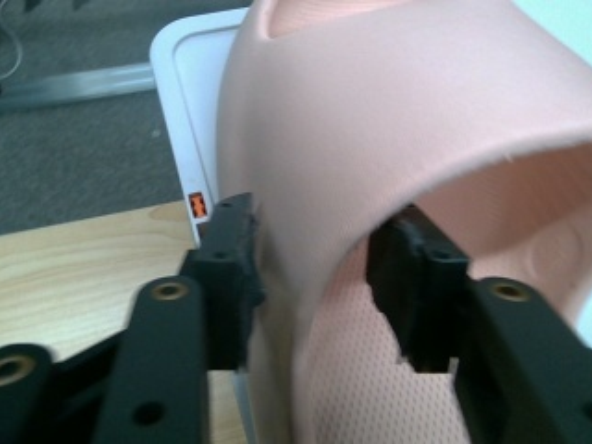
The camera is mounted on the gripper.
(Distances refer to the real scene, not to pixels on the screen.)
(1) how far is it the spot at pixel (x=89, y=252) to the spot at pixel (x=502, y=317)
Solution: roughly 30.3 centimetres
(2) Figure out whether the spot at pixel (x=370, y=215) or the spot at pixel (x=135, y=121) is nearer the camera.
Solution: The spot at pixel (x=370, y=215), I think.
(3) distance the spot at pixel (x=135, y=121) and the spot at pixel (x=13, y=78)
Solution: Roughly 36.3 centimetres in a straight line.
(4) Guess how far the spot at pixel (x=152, y=97) is from the lens.
Solution: Its depth is about 108.8 centimetres.
(5) Judge whether the spot at pixel (x=13, y=78) lies more than 60 centimetres away from the camera. Reply YES or NO.
Solution: YES
